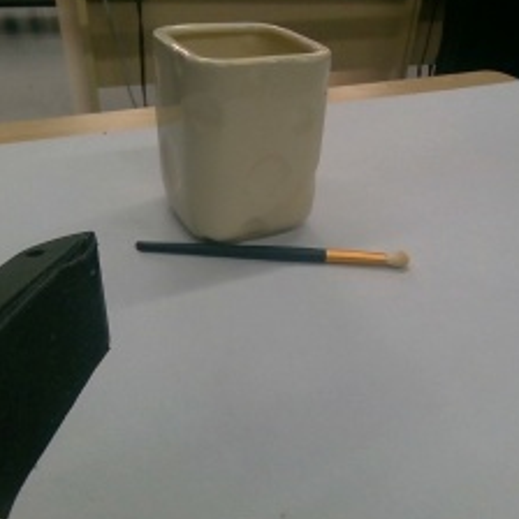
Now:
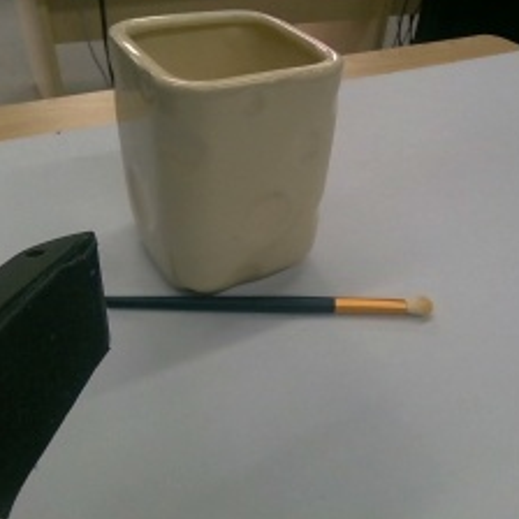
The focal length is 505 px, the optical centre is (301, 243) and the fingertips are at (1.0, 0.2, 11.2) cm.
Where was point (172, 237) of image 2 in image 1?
[194, 193]
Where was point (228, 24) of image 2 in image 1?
[245, 33]
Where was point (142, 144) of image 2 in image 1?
[174, 118]
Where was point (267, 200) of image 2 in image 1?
[268, 161]
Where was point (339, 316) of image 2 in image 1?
[329, 265]
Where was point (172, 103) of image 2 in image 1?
[199, 75]
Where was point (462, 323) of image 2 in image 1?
[436, 274]
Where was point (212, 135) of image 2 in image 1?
[227, 101]
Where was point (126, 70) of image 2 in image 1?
[166, 58]
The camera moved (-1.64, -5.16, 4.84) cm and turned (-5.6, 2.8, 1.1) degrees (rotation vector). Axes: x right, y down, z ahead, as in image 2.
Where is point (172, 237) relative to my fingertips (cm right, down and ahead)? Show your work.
In image 1: (194, 193)
Lens distortion: small
Without the rotation = (194, 193) rotated by (5.6, -2.8, -1.1) degrees = (165, 144)
Disparity in y = 144 - 237 = -93 px
Pixels from centre = 144 - 243 = -99 px
Depth = (focal length * move down - pixels from centre * move ahead) / disparity = (505 * (-5.16) - (-99) * 4.84) / (-93) = (-2605.8 - (-479.16)) / (-93) = -2126.64 / (-93) = 22.9 cm
Right of the camera = (x - centre x) * depth / focal length = (172 - 301) * 22.9 / 505 = -5.8 cm
Down from the camera = (y - centre y) * depth / focal length = (237 - 243) * 22.9 / 505 = -0.3 cm
Offset = (right, down, depth) - fingertips = (-5.8, -0.3, 22.9) - (1.0, 0.2, 11.2) = (-6.8, -0.5, 11.7) cm
Between the fingers? no
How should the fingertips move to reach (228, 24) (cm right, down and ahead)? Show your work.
In image 1: (245, 33)
Lens distortion: small
Without the rotation = (245, 33) rotated by (5.6, -2.8, -1.1) degrees = (212, -28)
Disparity in y = -28 - 24 = -52 px
Pixels from centre = -28 - 243 = -271 px
Depth = (focal length * move down - pixels from centre * move ahead) / disparity = (505 * (-5.16) - (-271) * 4.84) / (-52) = (-2605.8 - (-1311.64)) / (-52) = -1294.16 / (-52) = 24.9 cm
Right of the camera = (x - centre x) * depth / focal length = (228 - 301) * 24.9 / 505 = -3.6 cm
Down from the camera = (y - centre y) * depth / focal length = (24 - 243) * 24.9 / 505 = -10.8 cm
Offset = (right, down, depth) - fingertips = (-3.6, -10.8, 24.9) - (1.0, 0.2, 11.2) = (-4.6, -11.0, 13.7) cm
Between the fingers? no
